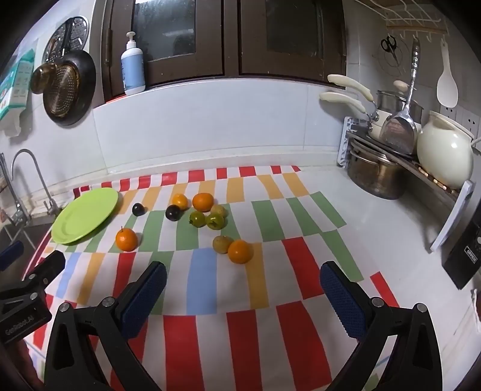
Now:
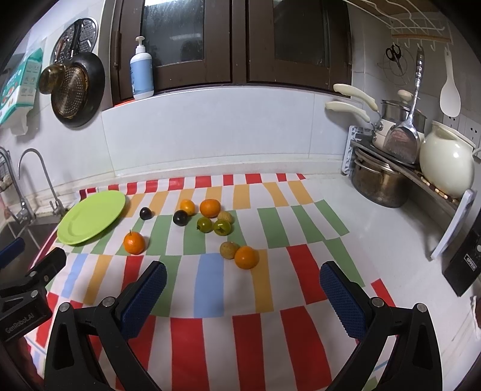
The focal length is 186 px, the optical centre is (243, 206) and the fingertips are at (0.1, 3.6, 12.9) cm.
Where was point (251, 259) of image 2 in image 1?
[244, 252]
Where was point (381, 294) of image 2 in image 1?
[381, 287]
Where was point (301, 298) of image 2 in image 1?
[298, 293]
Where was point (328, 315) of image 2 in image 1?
[326, 311]
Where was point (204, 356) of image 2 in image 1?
[198, 355]
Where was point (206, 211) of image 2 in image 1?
[199, 205]
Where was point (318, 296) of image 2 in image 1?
[316, 291]
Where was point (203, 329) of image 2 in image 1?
[196, 327]
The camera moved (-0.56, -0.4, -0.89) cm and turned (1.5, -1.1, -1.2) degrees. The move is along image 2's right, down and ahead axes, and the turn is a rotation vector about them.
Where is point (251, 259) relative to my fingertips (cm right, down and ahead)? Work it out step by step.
Match in image 1: (244, 252)
Lens distortion: small
With the camera's turn undone = (244, 252) rotated by (-1.5, 1.1, 1.2) degrees = (247, 257)
Shift in x = 247 − 251 = -4 px, too small to triangulate
Depth ≈ 25.5 cm
Right of the camera = (x − centre x) × depth ÷ focal length = (251 − 243) × 25.5 ÷ 186 = 1.1 cm
Down from the camera = (y − centre y) × depth ÷ focal length = (259 − 206) × 25.5 ÷ 186 = 7.3 cm
Offset = (right, down, depth) − fingertips = (1.1, 7.3, 25.5) − (0.1, 3.6, 12.9) = (1.0, 3.7, 12.6) cm
Between the fingers? no
